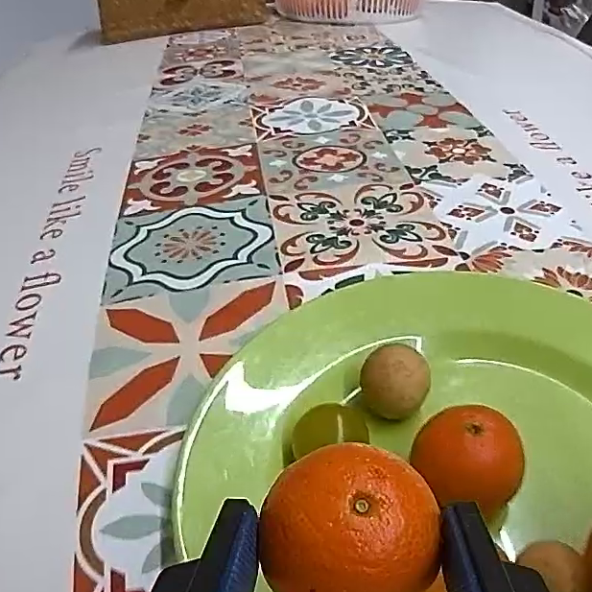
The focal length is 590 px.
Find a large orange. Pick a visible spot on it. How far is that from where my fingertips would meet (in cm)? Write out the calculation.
Where the fingertips would meet: at (348, 520), depth ≈ 13.1 cm
Large orange: at (347, 521), depth ≈ 10.6 cm
Forward = object depth − fingertip depth = 10.6 − 13.1 = -2.5 cm
Right of the fingertips ≈ 0.0 cm
Down from the fingertips ≈ -0.6 cm
Distance = √(forward² + right² + down²) = √((-2.5)² + 0.0² + (-0.6)²) = 2.6 cm
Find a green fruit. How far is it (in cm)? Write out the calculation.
Location: (332, 422)
Edge pixels: (290, 435), (364, 417)
Span in pixels = √((364 − 290)² + (435 − 417)²) = 76 px
True span ≈ 2.7 cm
Distance = focal length × true span ÷ span in pixels = 590 × 2.7 ÷ 76 = 21.0 cm
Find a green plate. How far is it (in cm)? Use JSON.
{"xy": [577, 378], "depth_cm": 24.4}
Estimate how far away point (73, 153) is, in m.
0.440
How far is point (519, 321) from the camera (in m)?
0.260
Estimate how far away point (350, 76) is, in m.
0.554
